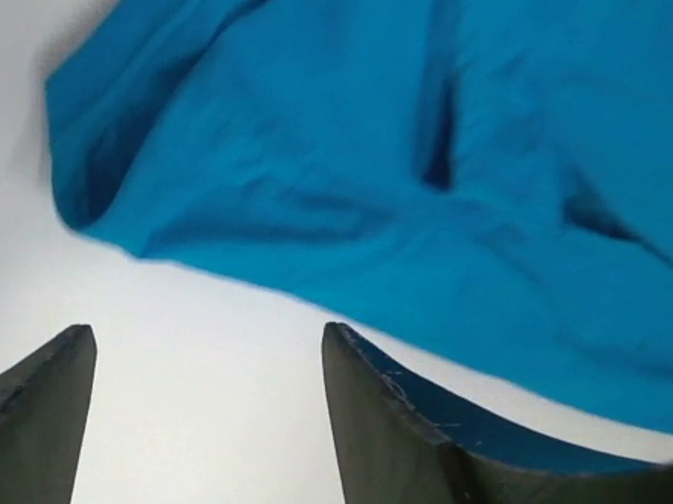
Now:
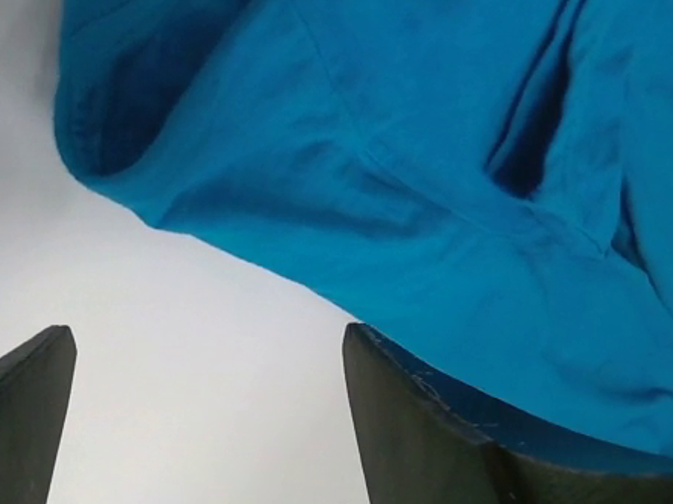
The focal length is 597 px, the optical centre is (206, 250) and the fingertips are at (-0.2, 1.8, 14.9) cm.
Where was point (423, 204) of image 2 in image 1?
[363, 211]
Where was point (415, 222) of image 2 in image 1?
[360, 226]
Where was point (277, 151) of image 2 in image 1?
[224, 188]
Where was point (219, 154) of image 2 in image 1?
[176, 197]
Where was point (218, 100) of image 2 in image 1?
[163, 160]
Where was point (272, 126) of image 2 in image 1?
[215, 171]
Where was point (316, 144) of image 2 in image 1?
[257, 179]
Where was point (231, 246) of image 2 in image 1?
[207, 265]
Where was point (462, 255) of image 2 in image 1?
[417, 248]
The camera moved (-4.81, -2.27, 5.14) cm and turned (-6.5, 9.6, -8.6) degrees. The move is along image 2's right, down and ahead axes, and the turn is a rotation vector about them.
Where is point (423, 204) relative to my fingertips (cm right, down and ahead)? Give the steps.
In image 1: (363, 211)
Lens distortion: small
With the camera's turn undone = (363, 211) rotated by (6.5, -9.6, 8.6) degrees = (270, 161)
Disparity in x = 270 - 423 = -153 px
Pixels from centre = 270 - 206 = 64 px
Depth = (focal length · move right - pixels from centre · move ahead) / disparity = (597 · (-4.81) - 64 · 5.14) / (-153) = (-2871.57 - 328.96) / (-153) = -3200.53 / (-153) = 20.9 cm
Right of the camera = (x - centre x) · depth / focal length = (423 - 206) · 20.9 / 597 = 7.6 cm
Down from the camera = (y - centre y) · depth / focal length = (204 - 250) · 20.9 / 597 = -1.6 cm
Offset = (right, down, depth) - fingertips = (7.6, -1.6, 20.9) - (-0.2, 1.8, 14.9) = (7.8, -3.4, 6.0) cm
Between the fingers? no
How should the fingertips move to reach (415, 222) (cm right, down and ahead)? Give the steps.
In image 1: (360, 226)
Lens distortion: small
With the camera's turn undone = (360, 226) rotated by (6.5, -9.6, 8.6) degrees = (265, 175)
Disparity in x = 265 - 415 = -150 px
Pixels from centre = 265 - 206 = 59 px
Depth = (focal length · move right - pixels from centre · move ahead) / disparity = (597 · (-4.81) - 59 · 5.14) / (-150) = (-2871.57 - 303.26) / (-150) = -3174.83 / (-150) = 21.2 cm
Right of the camera = (x - centre x) · depth / focal length = (415 - 206) · 21.2 / 597 = 7.4 cm
Down from the camera = (y - centre y) · depth / focal length = (222 - 250) · 21.2 / 597 = -1.0 cm
Offset = (right, down, depth) - fingertips = (7.4, -1.0, 21.2) - (-0.2, 1.8, 14.9) = (7.6, -2.8, 6.3) cm
Between the fingers? no
